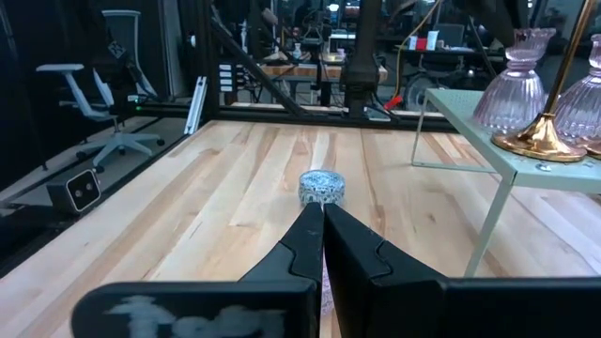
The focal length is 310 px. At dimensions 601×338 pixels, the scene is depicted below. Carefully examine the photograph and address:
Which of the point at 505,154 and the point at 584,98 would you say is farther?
the point at 584,98

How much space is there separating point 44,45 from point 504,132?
272.3cm

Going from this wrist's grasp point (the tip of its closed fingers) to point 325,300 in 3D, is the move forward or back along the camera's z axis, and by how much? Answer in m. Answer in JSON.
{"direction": "forward", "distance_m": 0.166}

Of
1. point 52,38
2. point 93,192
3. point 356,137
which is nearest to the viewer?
point 93,192

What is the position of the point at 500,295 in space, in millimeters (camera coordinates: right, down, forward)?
(23, 15, 35)

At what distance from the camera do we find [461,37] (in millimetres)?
3533

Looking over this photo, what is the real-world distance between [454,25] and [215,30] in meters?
3.704

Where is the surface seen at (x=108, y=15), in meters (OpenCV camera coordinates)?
(-1.279, -1.020, 2.027)

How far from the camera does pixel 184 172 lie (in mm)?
501

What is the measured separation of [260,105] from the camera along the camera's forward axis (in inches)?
31.90

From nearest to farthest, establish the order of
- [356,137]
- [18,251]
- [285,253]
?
[285,253] → [18,251] → [356,137]

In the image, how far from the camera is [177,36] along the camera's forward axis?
10.729 ft

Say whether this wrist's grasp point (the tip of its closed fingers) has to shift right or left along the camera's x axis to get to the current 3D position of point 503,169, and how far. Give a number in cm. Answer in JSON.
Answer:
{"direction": "right", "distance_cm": 14.8}

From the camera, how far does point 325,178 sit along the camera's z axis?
0.402 m

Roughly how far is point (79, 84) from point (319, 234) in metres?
2.538

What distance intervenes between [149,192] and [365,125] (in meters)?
0.492

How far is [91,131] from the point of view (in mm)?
2589

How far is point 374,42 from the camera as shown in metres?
0.661

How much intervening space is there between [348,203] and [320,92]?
135.8cm

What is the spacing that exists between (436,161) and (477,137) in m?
0.285

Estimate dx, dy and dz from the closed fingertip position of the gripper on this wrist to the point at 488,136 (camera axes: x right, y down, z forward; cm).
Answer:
(16.8, -4.8, 17.6)

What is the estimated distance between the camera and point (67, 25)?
7.209 feet

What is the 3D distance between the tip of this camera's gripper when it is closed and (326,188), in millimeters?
279

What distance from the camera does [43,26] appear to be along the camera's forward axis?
2.028m

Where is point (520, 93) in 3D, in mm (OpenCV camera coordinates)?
(216, -73, 296)

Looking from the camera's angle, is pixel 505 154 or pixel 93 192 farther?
pixel 93 192
